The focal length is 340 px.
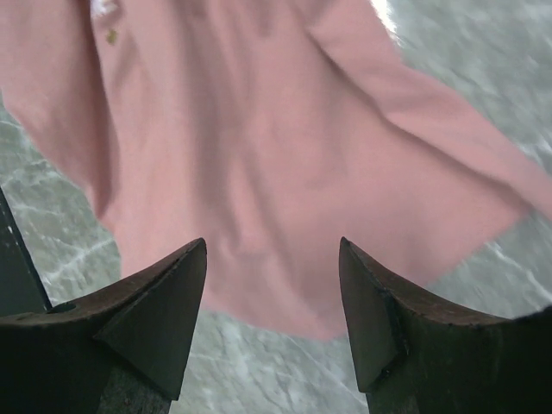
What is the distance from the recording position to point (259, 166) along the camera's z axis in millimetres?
230

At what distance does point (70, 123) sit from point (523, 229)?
291 mm

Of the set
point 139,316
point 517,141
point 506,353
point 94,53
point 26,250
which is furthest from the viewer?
point 26,250

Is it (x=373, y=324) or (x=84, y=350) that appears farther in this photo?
(x=373, y=324)

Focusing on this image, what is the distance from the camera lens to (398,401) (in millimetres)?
75

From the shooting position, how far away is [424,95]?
0.638 ft

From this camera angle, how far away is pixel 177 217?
0.839ft

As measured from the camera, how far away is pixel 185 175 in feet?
0.81

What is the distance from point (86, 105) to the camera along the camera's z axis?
22.4cm

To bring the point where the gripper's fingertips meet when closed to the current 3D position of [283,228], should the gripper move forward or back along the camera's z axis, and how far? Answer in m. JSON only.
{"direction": "forward", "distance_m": 0.086}

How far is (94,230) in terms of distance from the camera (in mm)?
280

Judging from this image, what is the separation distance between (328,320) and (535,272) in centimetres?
13.3

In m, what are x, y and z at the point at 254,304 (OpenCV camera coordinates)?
(-0.022, 0.075, 0.256)

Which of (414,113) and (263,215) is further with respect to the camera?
(263,215)

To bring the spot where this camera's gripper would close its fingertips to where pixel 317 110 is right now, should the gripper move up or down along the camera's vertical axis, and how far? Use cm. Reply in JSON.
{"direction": "up", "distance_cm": 7.7}

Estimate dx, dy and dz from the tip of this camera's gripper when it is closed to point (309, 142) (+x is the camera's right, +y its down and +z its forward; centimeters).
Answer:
(2.2, -5.8, 6.8)

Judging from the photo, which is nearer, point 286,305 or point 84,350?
point 84,350

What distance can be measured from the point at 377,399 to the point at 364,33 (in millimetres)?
186

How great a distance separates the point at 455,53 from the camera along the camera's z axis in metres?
0.19

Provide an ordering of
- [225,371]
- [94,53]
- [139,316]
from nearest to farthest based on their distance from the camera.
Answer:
[139,316] < [94,53] < [225,371]

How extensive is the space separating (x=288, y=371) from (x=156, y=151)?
0.639ft

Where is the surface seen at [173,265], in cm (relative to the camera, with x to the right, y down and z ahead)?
(-3.6, 2.0, 11.1)

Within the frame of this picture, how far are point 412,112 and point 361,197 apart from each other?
0.06 meters

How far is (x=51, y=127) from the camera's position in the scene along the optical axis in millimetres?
218

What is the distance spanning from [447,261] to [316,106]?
127 mm

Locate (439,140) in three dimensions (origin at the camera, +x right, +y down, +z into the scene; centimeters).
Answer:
(9.2, -3.8, 19.8)

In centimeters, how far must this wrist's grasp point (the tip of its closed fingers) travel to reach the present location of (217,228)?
10.8
